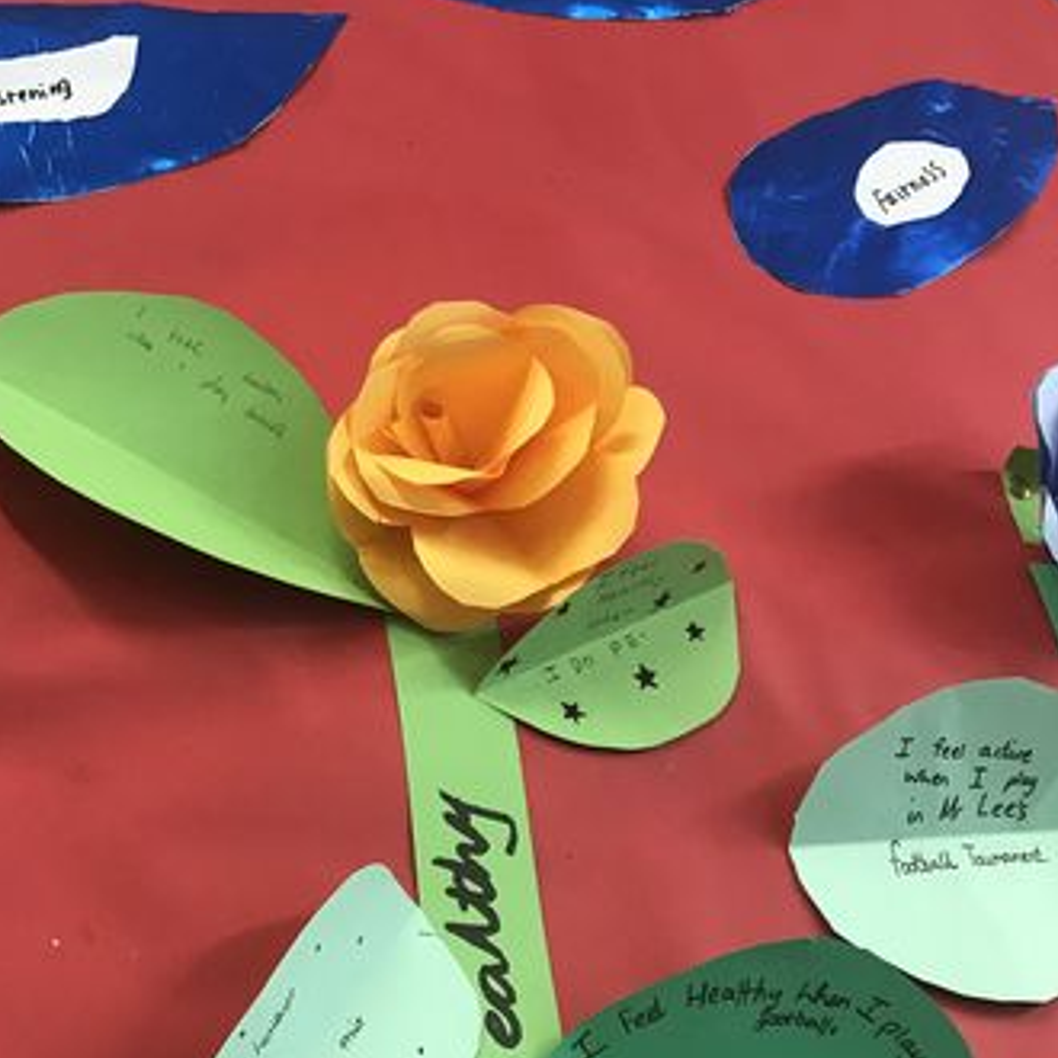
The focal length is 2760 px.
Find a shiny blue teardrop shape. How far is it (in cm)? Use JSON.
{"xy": [40, 94], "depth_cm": 110.4}
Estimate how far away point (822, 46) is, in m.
1.26
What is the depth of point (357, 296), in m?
1.12
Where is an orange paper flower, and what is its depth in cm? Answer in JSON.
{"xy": [492, 460], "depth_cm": 101.0}
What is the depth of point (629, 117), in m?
1.20
